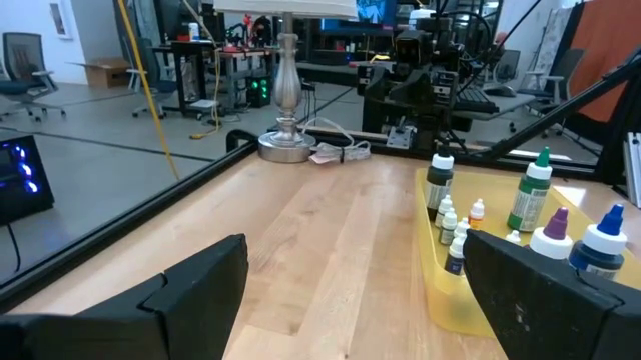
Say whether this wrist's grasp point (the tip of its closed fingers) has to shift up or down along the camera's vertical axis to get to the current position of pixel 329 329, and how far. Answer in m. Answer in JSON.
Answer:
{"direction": "down", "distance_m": 0.115}

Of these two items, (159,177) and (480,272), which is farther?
(159,177)

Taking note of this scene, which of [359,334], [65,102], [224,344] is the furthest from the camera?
[65,102]

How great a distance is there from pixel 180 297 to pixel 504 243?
0.09 m

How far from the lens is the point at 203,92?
156.54 inches

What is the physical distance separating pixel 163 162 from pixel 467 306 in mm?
2847

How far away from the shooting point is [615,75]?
1.881 ft

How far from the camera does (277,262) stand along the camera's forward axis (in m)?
0.38

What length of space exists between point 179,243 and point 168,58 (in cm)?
446.9

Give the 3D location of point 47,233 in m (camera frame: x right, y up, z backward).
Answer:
(-1.491, -0.273, -1.734)

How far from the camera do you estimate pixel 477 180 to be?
1.632 ft

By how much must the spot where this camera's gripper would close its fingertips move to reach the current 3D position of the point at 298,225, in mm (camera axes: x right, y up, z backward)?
(-44, -40, -345)

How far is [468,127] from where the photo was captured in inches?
37.65

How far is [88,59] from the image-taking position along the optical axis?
4509 millimetres

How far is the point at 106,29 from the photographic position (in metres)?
4.68

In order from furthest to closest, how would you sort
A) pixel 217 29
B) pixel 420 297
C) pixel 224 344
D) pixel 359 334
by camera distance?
pixel 217 29 → pixel 420 297 → pixel 359 334 → pixel 224 344

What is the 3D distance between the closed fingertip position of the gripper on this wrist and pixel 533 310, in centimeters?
5.3

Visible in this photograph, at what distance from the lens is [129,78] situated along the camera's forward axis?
5068 mm

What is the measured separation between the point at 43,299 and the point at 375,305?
0.32 metres

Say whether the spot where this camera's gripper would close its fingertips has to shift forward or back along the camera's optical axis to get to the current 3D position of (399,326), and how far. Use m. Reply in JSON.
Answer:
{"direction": "forward", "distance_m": 0.194}

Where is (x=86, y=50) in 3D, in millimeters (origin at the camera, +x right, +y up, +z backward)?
(-3293, 1849, -4461)

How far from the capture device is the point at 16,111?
3649 mm

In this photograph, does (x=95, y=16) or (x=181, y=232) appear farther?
(x=95, y=16)

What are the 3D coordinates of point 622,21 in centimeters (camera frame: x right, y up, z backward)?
(262.3, 142.0, -282.4)

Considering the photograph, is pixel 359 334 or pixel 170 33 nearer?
pixel 359 334

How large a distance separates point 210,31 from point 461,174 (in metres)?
3.84

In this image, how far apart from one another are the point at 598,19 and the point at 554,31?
0.87 m
